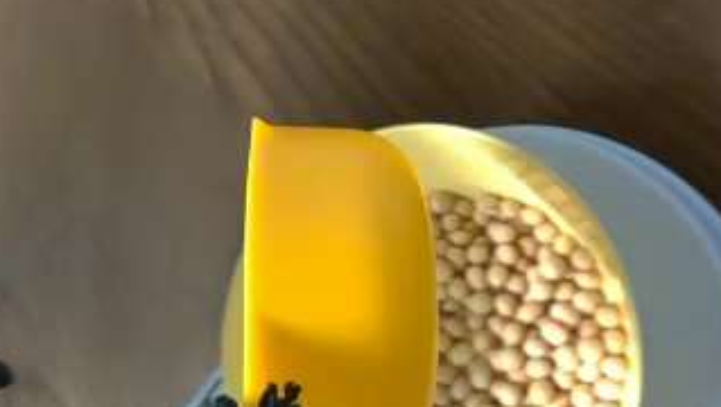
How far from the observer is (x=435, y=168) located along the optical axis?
221 millimetres

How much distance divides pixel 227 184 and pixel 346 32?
91 mm

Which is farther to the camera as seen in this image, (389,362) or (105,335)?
(105,335)

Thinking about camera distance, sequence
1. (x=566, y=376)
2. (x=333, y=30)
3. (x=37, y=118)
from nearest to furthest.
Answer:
1. (x=566, y=376)
2. (x=333, y=30)
3. (x=37, y=118)

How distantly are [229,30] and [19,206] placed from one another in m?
0.19

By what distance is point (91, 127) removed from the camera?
0.42 m

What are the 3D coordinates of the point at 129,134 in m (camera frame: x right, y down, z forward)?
(-0.130, -0.039, 0.399)

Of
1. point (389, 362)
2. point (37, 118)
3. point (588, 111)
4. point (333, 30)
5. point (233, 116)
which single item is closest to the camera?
point (389, 362)

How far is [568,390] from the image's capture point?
0.688ft

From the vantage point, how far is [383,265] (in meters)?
0.11

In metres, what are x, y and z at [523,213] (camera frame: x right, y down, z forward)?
(0.045, 0.003, 0.220)

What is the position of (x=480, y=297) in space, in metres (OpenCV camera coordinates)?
(0.033, 0.027, 0.222)

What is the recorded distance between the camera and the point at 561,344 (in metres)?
0.21

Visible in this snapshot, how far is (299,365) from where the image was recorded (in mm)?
105

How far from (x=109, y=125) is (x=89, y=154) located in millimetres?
23

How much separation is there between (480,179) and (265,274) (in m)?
0.12

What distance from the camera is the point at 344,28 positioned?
0.33 metres

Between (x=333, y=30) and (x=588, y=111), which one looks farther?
(x=333, y=30)

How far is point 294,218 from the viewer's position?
11.2cm

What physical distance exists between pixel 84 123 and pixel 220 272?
0.15 metres

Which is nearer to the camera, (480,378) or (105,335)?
(480,378)

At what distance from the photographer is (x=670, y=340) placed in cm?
20.5

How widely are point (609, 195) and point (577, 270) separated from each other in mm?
25
